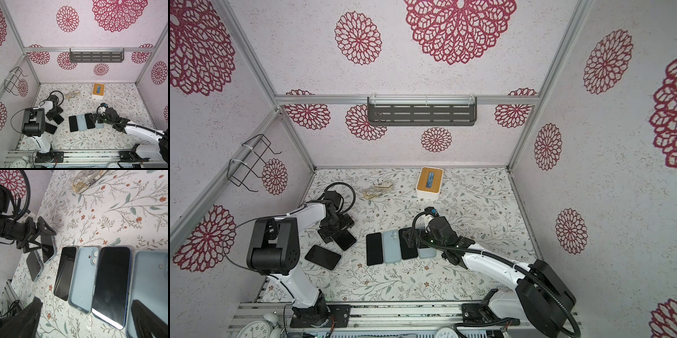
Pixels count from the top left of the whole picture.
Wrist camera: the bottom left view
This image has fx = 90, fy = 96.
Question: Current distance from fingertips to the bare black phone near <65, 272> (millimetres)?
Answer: ~200 millimetres.

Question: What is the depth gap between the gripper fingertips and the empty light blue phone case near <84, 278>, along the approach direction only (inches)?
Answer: ~5.0 inches.

